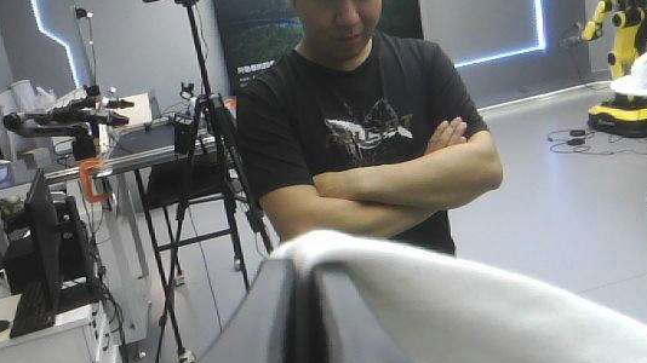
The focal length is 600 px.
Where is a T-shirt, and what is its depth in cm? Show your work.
Location: (313, 119)
Edges: (238, 133), (459, 77)
Apparent size = sqrt((459 - 238)^2 + (133 - 77)^2) = 228 px
Actual size ≈ 37.4 cm
Distance from the camera = focal length * actual size / apparent size = 600 * 37.4 / 228 = 98.4 cm
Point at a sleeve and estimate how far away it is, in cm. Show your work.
Location: (270, 148)
Edges: (240, 147), (292, 128)
Apparent size = sqrt((292 - 240)^2 + (147 - 128)^2) = 55 px
Actual size ≈ 9.0 cm
Distance from the camera = focal length * actual size / apparent size = 600 * 9.0 / 55 = 98.2 cm
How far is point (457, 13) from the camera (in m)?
5.042
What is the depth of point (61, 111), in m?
2.588
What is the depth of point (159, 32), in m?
4.728
